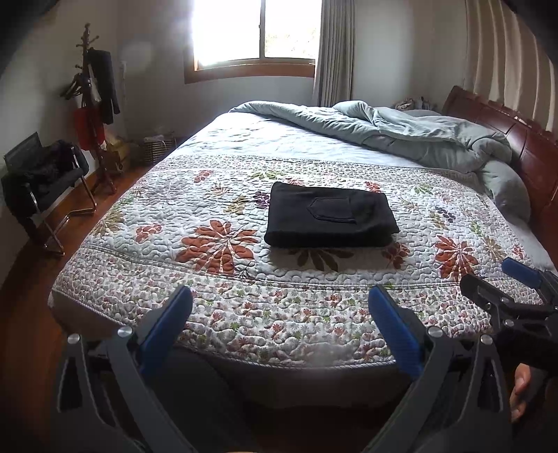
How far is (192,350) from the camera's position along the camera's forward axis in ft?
0.930

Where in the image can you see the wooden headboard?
[515, 139]

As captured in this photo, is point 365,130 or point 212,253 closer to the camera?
point 212,253

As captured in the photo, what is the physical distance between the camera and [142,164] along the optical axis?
6.535 ft

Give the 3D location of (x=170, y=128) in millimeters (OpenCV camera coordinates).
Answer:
(-1278, -1164, 2058)

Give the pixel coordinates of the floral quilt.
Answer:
(216, 278)

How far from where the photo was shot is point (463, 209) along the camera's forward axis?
1.948 feet

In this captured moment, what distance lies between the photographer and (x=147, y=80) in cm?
164.4

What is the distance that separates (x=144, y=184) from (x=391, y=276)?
2.762ft

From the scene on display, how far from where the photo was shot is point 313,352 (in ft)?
0.960

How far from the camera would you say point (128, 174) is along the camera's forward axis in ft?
6.013

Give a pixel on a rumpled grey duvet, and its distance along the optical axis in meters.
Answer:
(400,132), 0.925 meters

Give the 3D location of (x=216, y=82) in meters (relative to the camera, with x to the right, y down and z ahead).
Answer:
(-0.663, -1.522, 1.782)

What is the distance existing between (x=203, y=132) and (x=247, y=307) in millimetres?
1172

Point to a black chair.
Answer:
(45,181)

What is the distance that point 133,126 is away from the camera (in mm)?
1980

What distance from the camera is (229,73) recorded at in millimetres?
1742

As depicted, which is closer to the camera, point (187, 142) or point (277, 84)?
point (187, 142)

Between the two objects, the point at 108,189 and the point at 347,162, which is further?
the point at 108,189

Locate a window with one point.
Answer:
(258, 31)

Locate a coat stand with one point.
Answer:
[90, 105]

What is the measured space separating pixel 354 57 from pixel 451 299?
2.157 meters

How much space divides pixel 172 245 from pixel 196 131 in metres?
2.148
